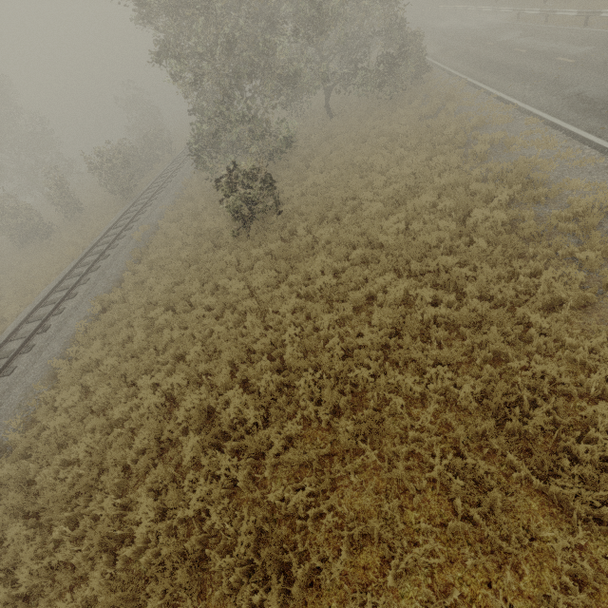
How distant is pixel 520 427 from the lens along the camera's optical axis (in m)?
5.24

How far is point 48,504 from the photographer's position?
7.22m

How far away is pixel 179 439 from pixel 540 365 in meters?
7.80

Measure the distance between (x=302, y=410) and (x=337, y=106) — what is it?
79.5 ft

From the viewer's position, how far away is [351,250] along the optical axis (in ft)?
34.6

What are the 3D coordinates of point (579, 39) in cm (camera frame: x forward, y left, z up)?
(1758, -1590, 1530)

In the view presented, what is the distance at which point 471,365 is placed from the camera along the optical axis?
21.5 feet

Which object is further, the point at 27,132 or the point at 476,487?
the point at 27,132

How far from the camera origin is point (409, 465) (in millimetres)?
5520

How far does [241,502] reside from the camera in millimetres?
6078

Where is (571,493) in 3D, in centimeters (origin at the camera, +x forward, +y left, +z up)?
(449, -395, -280)

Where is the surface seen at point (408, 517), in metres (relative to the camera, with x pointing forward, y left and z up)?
(5.07, -1.75, -3.55)

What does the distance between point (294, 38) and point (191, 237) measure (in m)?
10.6

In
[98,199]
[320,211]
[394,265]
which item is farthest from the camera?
[98,199]

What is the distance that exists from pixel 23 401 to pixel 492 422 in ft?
43.9

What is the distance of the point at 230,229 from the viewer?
13938 millimetres

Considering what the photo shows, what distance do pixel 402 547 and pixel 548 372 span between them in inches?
153

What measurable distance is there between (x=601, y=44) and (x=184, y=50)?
69.6 ft

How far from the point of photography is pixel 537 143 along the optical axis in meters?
11.5

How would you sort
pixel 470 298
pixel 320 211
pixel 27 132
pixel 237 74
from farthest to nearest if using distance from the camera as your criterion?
pixel 27 132
pixel 237 74
pixel 320 211
pixel 470 298

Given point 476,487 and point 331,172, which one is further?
point 331,172
